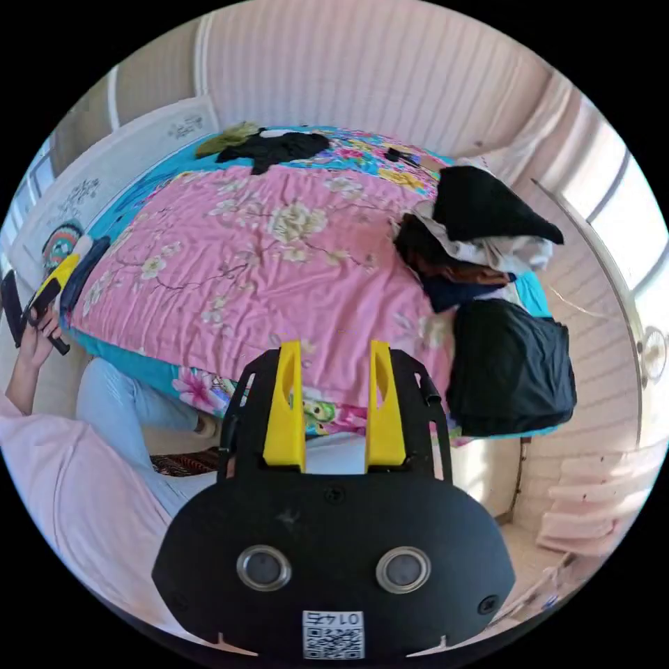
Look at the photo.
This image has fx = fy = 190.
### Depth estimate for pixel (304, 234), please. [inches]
about 16.2 in

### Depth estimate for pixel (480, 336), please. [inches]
about 11.3 in

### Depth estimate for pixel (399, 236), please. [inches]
about 16.3 in

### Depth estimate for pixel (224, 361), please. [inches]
about 11.9 in

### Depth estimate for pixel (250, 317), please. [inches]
about 12.9 in

